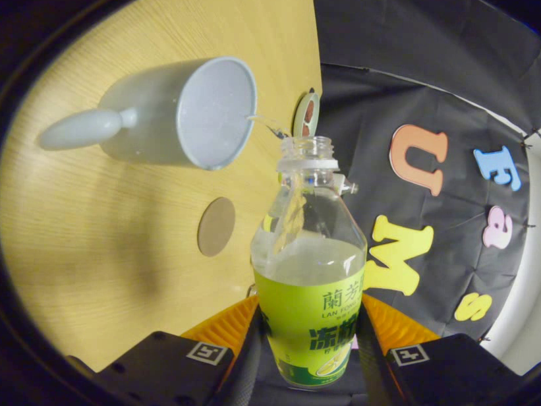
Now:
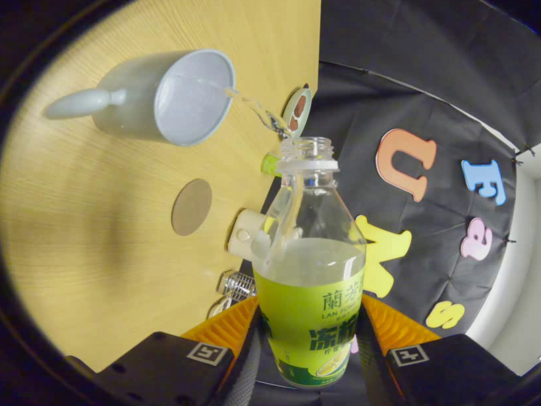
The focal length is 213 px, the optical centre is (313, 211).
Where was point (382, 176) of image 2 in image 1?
[398, 173]
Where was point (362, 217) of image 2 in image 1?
[382, 217]
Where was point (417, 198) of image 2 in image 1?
[435, 192]
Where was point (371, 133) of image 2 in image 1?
[382, 131]
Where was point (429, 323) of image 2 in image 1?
[457, 316]
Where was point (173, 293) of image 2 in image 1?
[206, 313]
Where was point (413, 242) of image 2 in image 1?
[435, 237]
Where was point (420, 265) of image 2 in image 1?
[445, 259]
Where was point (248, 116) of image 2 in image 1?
[259, 124]
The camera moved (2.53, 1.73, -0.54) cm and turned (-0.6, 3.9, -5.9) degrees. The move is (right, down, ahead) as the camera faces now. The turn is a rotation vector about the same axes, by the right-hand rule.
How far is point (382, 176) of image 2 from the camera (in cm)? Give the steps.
Same point in image 1: (398, 173)
Lens distortion: too large to triangulate
Depth ~ 80.2 cm
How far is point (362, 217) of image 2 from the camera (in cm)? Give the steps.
Same point in image 1: (382, 217)
Lens distortion: small
Without the rotation = (382, 217) rotated by (0.6, -3.9, 5.9) degrees = (365, 221)
Parallax in y = 221 - 217 = 4 px, too small to triangulate
Depth ~ 79.0 cm
